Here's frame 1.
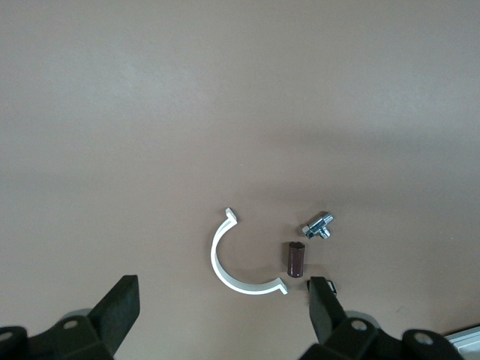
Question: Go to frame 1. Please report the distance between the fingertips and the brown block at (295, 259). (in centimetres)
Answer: 39.7 cm

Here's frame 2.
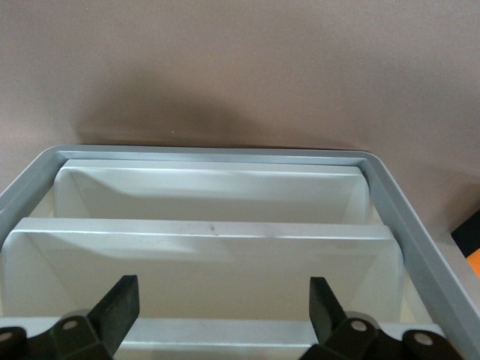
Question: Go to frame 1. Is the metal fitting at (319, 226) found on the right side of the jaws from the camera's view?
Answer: yes

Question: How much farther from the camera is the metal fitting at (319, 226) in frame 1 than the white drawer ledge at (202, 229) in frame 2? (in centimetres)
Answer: 33.8 cm

